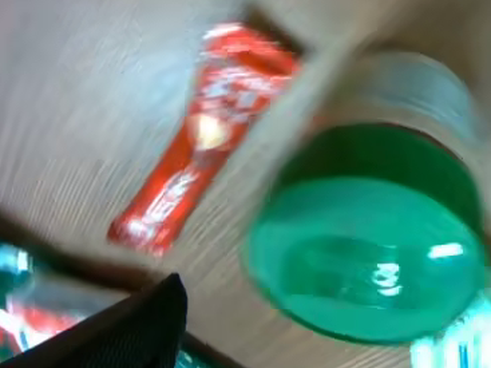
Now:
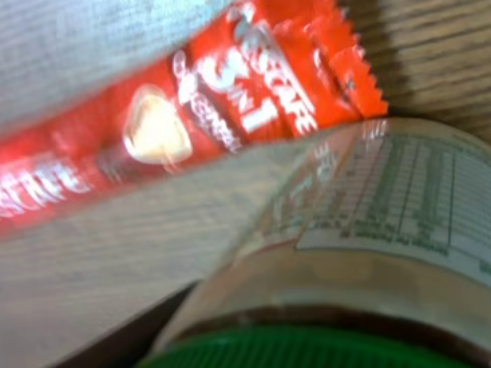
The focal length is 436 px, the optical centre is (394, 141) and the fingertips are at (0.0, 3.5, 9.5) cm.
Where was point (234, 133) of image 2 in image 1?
[244, 112]
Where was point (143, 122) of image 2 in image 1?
[201, 131]
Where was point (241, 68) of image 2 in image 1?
[224, 80]
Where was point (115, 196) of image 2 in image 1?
[212, 175]
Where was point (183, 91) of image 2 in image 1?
[209, 108]
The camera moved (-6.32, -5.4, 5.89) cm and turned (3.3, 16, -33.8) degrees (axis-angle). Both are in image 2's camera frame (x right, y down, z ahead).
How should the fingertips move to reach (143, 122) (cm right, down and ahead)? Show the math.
In image 1: (201, 131)
Lens distortion: small
With the camera's turn undone = (201, 131) rotated by (-3.3, -16, 33.8) degrees = (81, -7)
Disparity in y = -7 - 122 = -129 px
Pixels from centre = -7 - 141 = -148 px
Depth = (focal length * move down - pixels from centre * move ahead) / disparity = (436 * (-5.4) - (-148) * 5.89) / (-129) = (-2354.4 - (-871.72)) / (-129) = -1482.68 / (-129) = 11.5 cm
Right of the camera = (x - centre x) * depth / focal length = (143 - 394) * 11.5 / 436 = -6.6 cm
Down from the camera = (y - centre y) * depth / focal length = (122 - 141) * 11.5 / 436 = -0.5 cm
Offset = (right, down, depth) - fingertips = (-6.6, -0.5, 11.5) - (0.0, 3.5, 9.5) = (-6.6, -4.0, 2.0) cm
Would closing now pinch that exact spot? no
